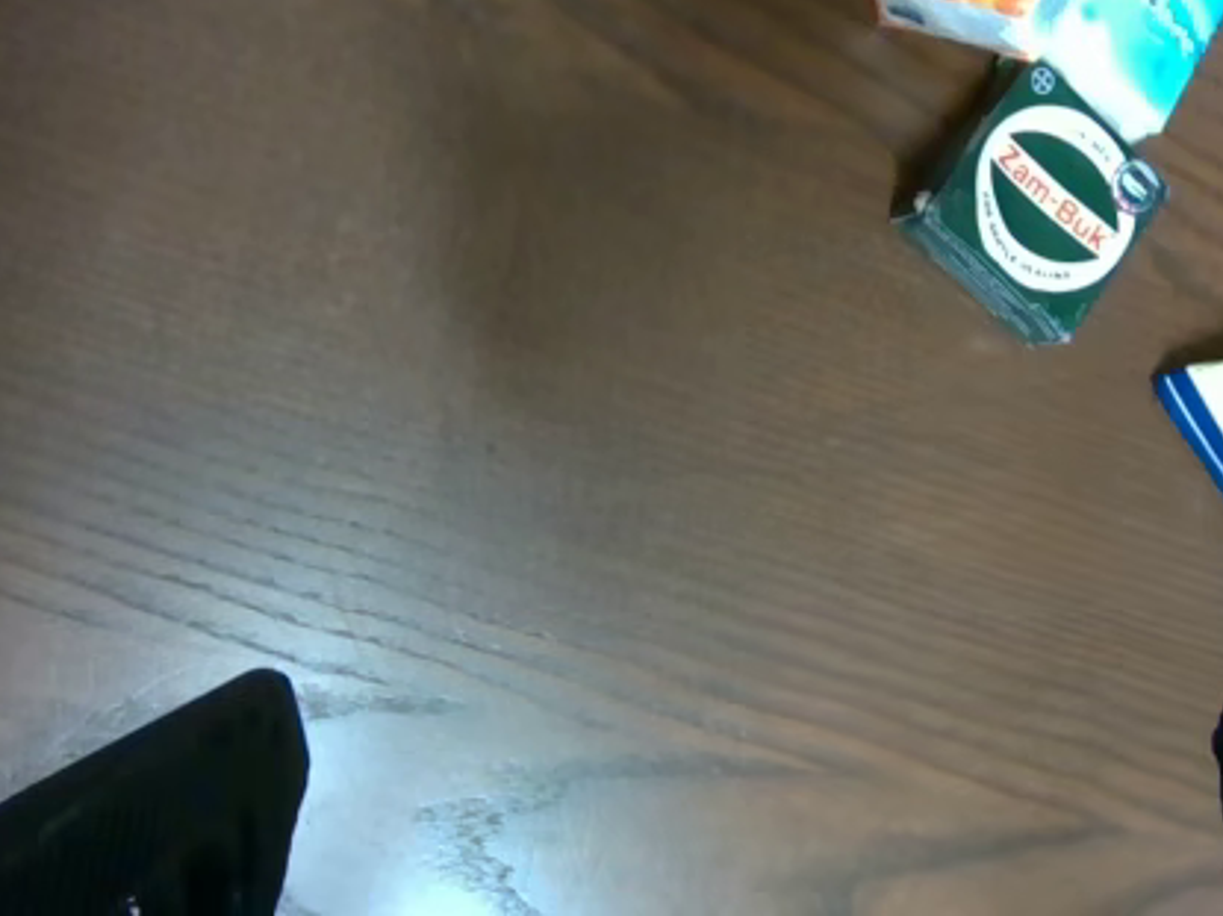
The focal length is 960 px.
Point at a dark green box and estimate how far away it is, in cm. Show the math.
Pixel: (1035, 207)
Edge pixels: (972, 294), (1102, 122)
Apparent size = sqrt((1102 - 972)**2 + (294 - 122)**2) = 216 px
Real size ~ 6.5 cm
Distance = focal length * real size / apparent size = 960 * 6.5 / 216 = 28.9 cm
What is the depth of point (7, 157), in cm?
23.5
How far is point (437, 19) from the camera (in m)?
0.26
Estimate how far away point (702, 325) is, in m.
0.28
